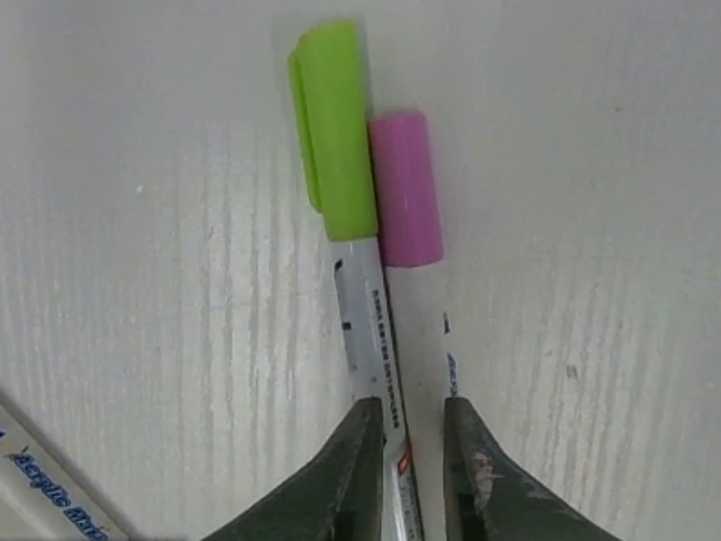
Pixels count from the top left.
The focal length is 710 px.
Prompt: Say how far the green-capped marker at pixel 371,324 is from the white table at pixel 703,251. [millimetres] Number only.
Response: 75

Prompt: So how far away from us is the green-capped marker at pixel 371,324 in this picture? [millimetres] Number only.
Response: 143

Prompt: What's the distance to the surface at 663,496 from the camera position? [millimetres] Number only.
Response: 159

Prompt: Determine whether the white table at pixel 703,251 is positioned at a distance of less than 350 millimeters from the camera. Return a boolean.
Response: True

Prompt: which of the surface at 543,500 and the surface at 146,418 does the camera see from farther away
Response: surface at 146,418

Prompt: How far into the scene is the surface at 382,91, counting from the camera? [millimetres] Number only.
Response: 150

